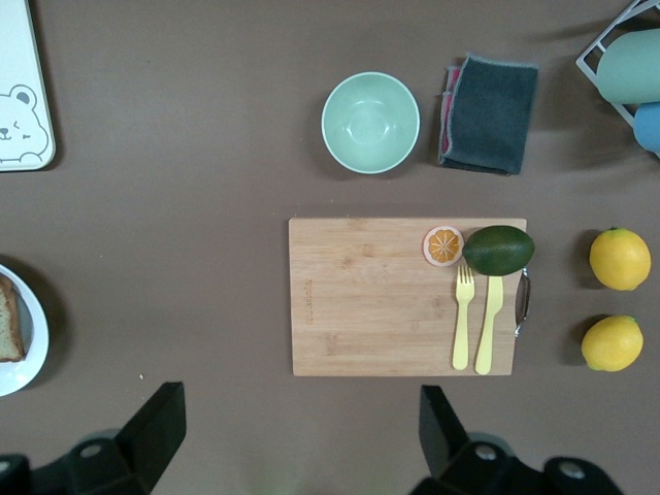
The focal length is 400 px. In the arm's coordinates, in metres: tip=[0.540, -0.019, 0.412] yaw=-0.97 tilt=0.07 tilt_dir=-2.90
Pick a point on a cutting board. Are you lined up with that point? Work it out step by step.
Cutting board: at (374, 308)
Going straight down, the gripper lands at: (328, 240)
Gap right in the image ≈ 0.066 m
Gap up in the image ≈ -0.101 m
Image right, in the arm's axes = (cos(yaw), sin(yaw)) = (cos(-0.97), sin(-0.97)) = (0.565, -0.825)
Image up, in the arm's axes = (-sin(yaw), cos(yaw)) = (0.825, 0.565)
Move = gap right × image right + gap up × image up = 0.066 × (0.565, -0.825) + (-0.101) × (0.825, 0.565) = (-0.046, -0.112) m
Target = tip + move = (0.540, -0.019) + (-0.046, -0.112) = (0.494, -0.131) m
Length of the move = √((-0.046)² + (-0.112)²) = 0.121 m
Lined up (within 0.02 m)? 0.121 ≥ 0.02, so no
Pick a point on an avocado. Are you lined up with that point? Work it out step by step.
Avocado: at (498, 250)
Going straight down, the gripper lands at: (328, 240)
Gap right in the image ≈ 0.214 m
Gap up in the image ≈ -0.003 m
Image right, in the arm's axes = (cos(yaw), sin(yaw)) = (cos(-0.97), sin(-0.97)) = (0.565, -0.825)
Image up, in the arm's axes = (-sin(yaw), cos(yaw)) = (0.825, 0.565)
Move = gap right × image right + gap up × image up = 0.214 × (0.565, -0.825) + (-0.003) × (0.825, 0.565) = (0.118, -0.178) m
Target = tip + move = (0.540, -0.019) + (0.118, -0.178) = (0.658, -0.197) m
Length of the move = √(0.118² + (-0.178)²) = 0.214 m
Lined up (within 0.02 m)? 0.214 ≥ 0.02, so no
